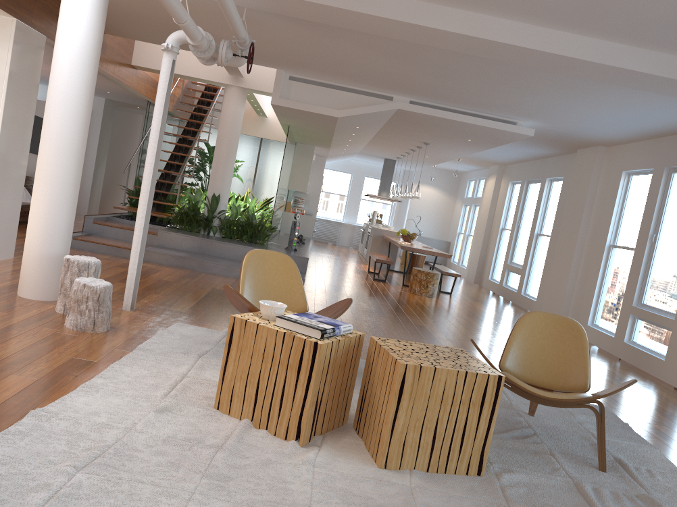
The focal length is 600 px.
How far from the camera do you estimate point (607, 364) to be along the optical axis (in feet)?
21.9

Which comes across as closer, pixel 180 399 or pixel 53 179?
pixel 180 399

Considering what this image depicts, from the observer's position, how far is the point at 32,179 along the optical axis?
11.7 m

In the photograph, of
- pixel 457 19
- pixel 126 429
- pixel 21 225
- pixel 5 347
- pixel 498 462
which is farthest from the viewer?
pixel 21 225

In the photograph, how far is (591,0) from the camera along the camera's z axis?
3908 millimetres

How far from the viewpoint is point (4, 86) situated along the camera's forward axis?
5.49m

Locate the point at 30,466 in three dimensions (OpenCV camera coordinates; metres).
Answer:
(-1.14, 0.79, 2.23)

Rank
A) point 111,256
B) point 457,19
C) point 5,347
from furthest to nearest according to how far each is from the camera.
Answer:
point 111,256
point 457,19
point 5,347

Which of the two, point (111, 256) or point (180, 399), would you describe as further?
point (111, 256)

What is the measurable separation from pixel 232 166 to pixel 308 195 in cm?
621

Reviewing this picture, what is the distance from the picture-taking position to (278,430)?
293 centimetres

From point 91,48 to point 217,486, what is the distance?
364cm

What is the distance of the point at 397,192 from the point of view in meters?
13.5

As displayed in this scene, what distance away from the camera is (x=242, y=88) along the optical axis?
28.6 ft

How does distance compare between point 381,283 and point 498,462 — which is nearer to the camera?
point 498,462

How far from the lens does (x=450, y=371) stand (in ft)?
9.26

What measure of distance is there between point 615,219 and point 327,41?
15.5 feet

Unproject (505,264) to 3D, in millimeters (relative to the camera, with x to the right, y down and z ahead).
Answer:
(3341, 217, 12003)

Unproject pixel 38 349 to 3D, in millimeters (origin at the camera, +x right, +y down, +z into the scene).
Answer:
(-1781, 569, 3562)

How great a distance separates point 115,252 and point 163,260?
0.61 metres

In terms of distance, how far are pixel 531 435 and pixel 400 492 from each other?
1436 mm

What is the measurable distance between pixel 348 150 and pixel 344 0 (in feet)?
30.3

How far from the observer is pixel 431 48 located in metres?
5.39
